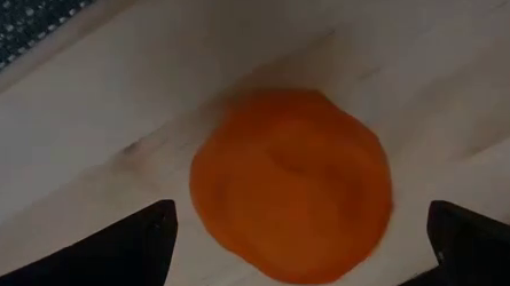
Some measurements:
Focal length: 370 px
<question>Determine the physical width of the orange at (292, 184). Measure in mm. Tell me briefly.</question>
<answer>Best guess: 69 mm.</answer>
<question>Find the depth of the orange at (292, 184). Measure in mm. Tell me briefly.</question>
<answer>Estimated at 112 mm.</answer>
